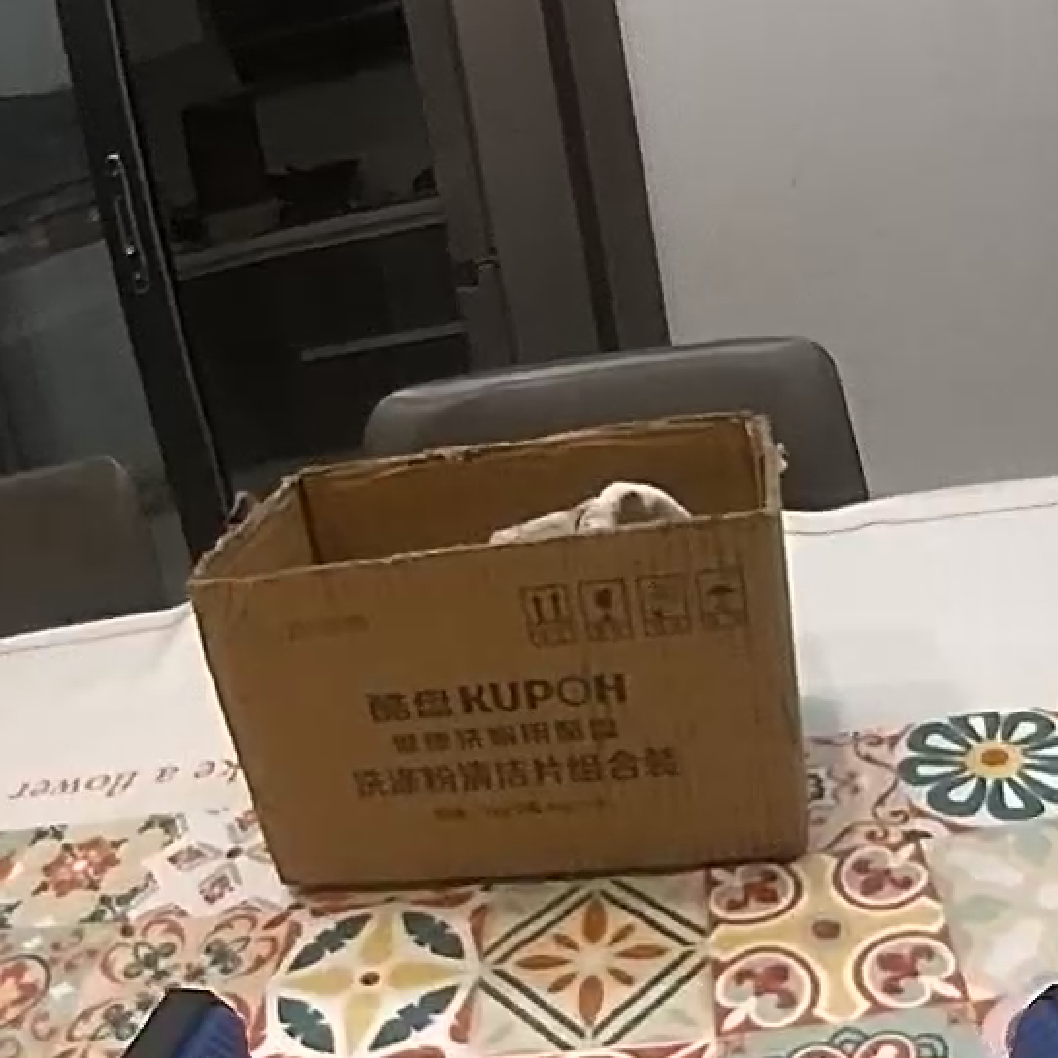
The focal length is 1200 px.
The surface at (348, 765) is 7 cm above the work surface.
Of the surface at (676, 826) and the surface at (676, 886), the surface at (676, 886) is lower.
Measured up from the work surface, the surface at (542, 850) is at 2 cm.
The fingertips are 22 cm off the work surface.
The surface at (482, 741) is 7 cm above the work surface.
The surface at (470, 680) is 10 cm above the work surface.
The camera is 31 cm above the work surface.
